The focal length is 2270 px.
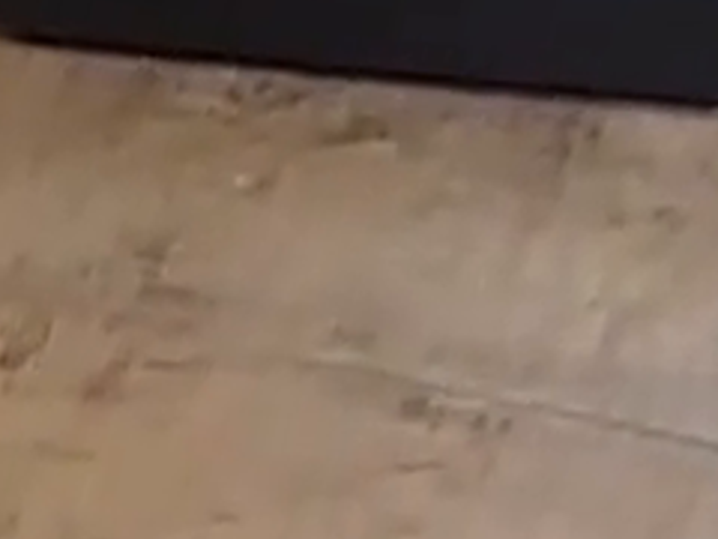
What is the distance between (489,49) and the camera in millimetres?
288

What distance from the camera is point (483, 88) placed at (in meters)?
0.293

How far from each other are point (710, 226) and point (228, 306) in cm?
6.0

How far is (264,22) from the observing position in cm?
29.3

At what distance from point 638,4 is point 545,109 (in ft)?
0.067

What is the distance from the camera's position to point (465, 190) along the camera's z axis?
0.928ft

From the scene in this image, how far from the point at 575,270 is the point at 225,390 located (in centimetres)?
4.5

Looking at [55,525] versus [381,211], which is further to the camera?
[381,211]

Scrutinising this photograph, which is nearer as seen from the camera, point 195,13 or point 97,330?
point 97,330

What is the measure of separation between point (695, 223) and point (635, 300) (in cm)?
1.7

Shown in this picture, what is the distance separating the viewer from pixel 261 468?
241mm

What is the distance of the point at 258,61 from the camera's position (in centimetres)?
29.6

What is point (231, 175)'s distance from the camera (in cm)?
28.1

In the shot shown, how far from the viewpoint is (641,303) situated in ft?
0.863

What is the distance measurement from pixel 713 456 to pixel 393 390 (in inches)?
1.41

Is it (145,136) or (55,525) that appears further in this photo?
(145,136)

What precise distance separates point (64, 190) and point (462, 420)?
6.0 cm

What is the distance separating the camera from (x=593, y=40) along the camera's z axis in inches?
11.16

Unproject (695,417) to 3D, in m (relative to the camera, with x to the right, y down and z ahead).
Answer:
(0.037, 0.016, 0.249)

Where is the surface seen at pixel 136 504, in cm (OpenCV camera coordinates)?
(-2.3, 2.5, 24.0)

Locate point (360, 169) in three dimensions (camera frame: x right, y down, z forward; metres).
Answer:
(0.000, -0.013, 0.284)
